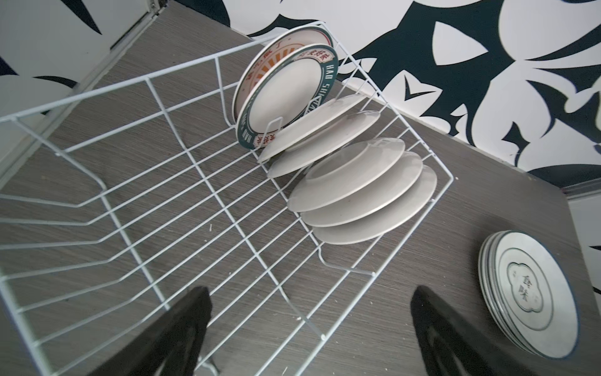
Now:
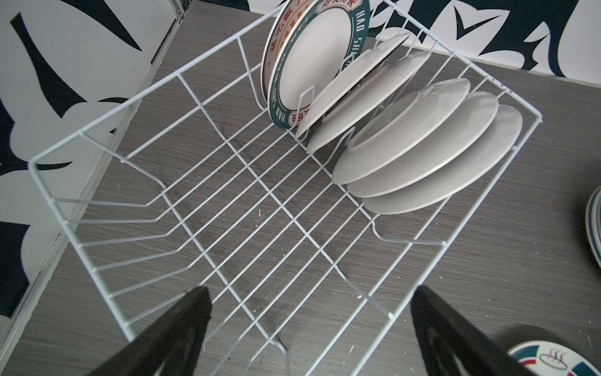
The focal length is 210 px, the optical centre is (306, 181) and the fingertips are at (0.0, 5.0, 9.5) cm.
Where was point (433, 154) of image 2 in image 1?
[373, 197]
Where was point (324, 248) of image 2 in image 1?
[271, 269]
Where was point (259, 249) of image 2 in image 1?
[205, 265]
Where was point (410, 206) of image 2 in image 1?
[351, 240]
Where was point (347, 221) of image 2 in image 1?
[296, 244]
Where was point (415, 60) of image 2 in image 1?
[369, 118]
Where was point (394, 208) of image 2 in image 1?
[338, 239]
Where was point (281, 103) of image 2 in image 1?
[249, 126]
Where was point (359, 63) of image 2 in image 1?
[325, 109]
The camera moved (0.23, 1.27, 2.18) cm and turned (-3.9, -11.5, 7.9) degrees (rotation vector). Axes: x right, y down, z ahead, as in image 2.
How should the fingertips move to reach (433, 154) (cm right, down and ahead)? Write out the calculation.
Same point in image 1: (373, 197)
Lens distortion: small, but non-square pixels can throw off triangulation
Depth ≈ 17.9 cm
Right of the camera = (x − centre x) × depth ÷ focal length = (433 − 306) × 17.9 ÷ 210 = 10.8 cm
Down from the camera = (y − centre y) × depth ÷ focal length = (154 − 181) × 17.9 ÷ 210 = -2.3 cm
Offset = (right, down, depth) − fingertips = (10.8, -2.3, 17.9) − (0.0, 5.0, 9.5) = (10.8, -7.3, 8.4) cm
Would closing now pinch that exact spot? no
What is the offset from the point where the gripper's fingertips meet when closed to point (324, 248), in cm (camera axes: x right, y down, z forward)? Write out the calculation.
Same point in image 1: (271, 269)
Lens distortion: small
Corrected for the turn = (271, 269) rotated by (3.9, 11.5, -7.9) degrees = (325, 253)
Disparity in y = 253 − 248 = 5 px, too small to triangulate
Depth ≈ 29.6 cm
Right of the camera ≈ 2.5 cm
Down from the camera ≈ 8.9 cm
Offset = (right, down, depth) − fingertips = (2.5, 8.9, 29.6) − (0.0, 5.0, 9.5) = (2.5, 3.9, 20.1) cm
Would closing now pinch that exact spot? no
